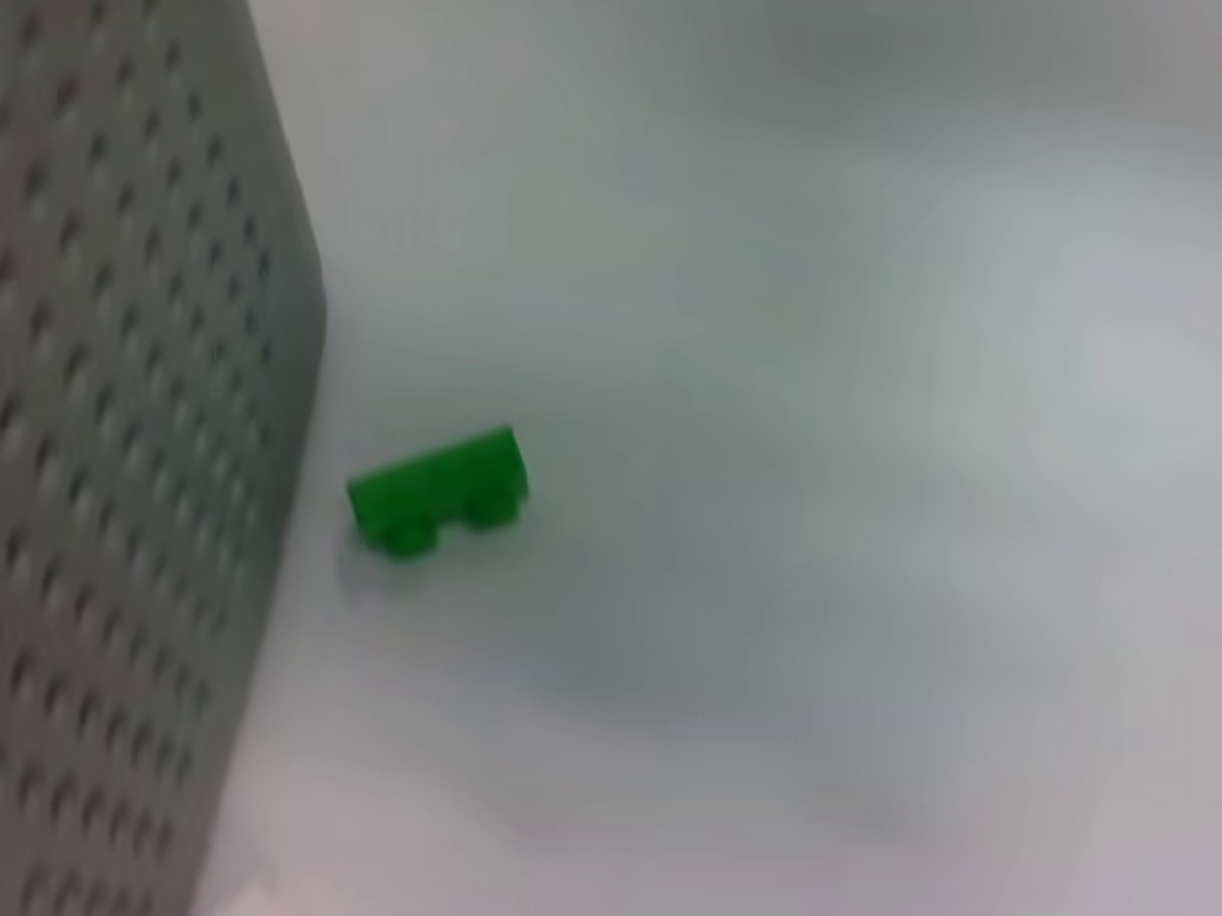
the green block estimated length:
1.2 inches
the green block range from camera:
9.9 inches
